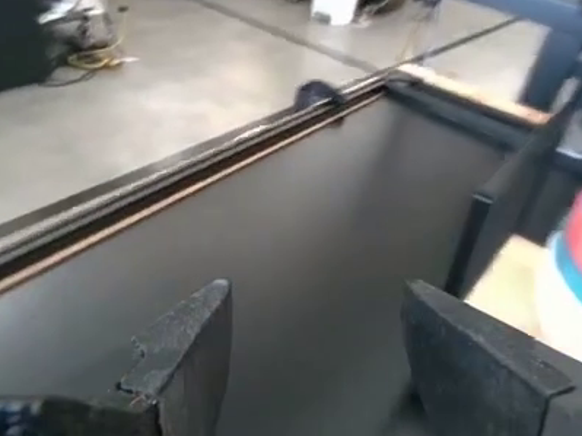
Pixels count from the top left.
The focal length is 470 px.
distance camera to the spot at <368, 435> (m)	0.34
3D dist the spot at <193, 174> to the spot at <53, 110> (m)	2.22
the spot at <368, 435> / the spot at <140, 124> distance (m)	2.31
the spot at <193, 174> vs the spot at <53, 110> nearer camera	spot at <193, 174>
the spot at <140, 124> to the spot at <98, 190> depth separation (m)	0.47
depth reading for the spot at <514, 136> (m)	0.74
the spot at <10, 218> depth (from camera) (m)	1.74
